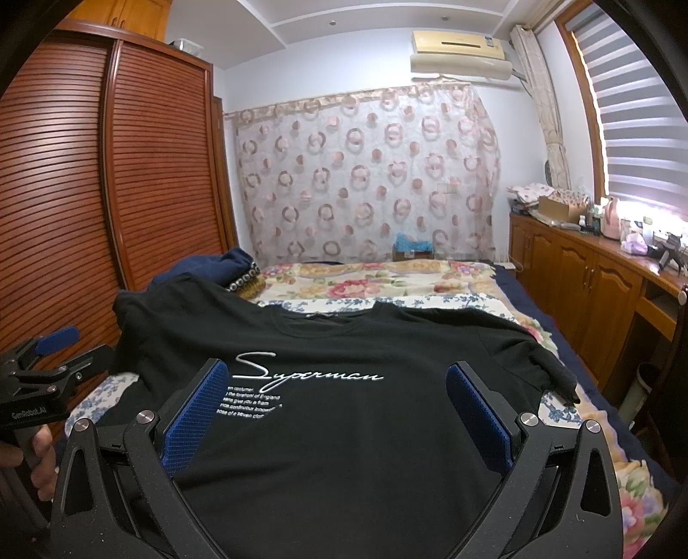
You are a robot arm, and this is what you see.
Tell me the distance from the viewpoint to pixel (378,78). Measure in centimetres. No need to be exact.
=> 170 cm.
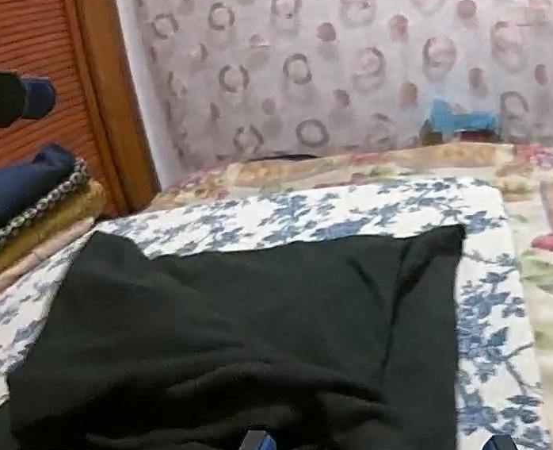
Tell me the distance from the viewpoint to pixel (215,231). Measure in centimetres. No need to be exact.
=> 49 cm.
